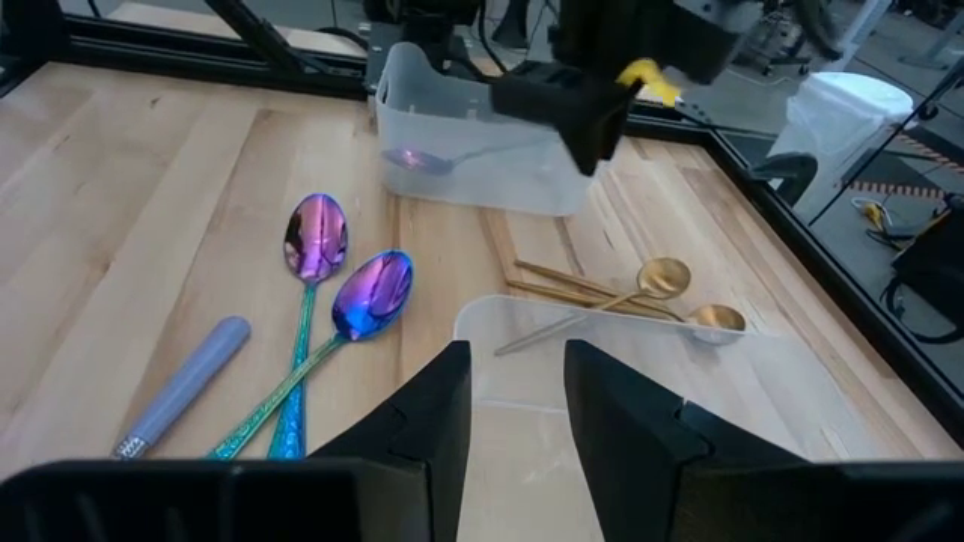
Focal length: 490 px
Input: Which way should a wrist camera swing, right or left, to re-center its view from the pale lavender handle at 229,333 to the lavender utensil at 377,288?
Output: right
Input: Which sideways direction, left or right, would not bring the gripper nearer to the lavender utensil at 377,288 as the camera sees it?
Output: right
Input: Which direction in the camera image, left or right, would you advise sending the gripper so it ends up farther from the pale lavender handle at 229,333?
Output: right
